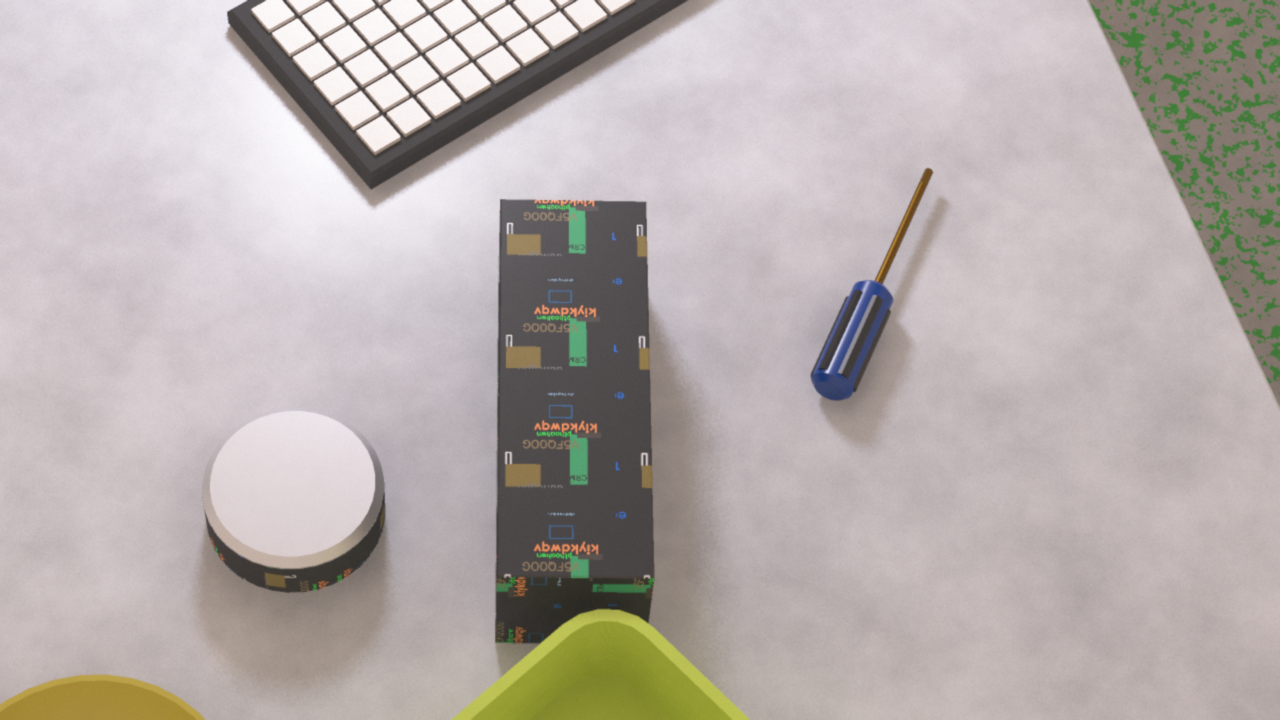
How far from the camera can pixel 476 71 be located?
4.921 ft

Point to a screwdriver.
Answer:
(860, 321)

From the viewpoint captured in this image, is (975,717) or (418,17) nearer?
(975,717)

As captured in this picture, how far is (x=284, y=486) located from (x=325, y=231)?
168mm

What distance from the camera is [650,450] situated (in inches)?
52.37

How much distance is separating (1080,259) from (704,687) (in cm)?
34.2

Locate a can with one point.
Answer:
(294, 500)

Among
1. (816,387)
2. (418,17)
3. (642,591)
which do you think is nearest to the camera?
(642,591)

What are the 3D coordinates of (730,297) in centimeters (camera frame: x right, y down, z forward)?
(4.6, -3.2, 145.9)

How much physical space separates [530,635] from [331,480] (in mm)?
118

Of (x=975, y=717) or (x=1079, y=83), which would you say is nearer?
(x=975, y=717)

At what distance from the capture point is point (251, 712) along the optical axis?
1332 mm

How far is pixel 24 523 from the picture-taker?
1.374 meters

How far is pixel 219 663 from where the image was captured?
134.3 centimetres

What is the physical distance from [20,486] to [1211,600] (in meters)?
0.573

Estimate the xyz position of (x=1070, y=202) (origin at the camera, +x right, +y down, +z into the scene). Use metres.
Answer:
(0.223, -0.082, 1.499)

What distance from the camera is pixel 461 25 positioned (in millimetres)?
1514

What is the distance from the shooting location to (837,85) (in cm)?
152.9

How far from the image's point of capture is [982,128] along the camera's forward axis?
1520 mm
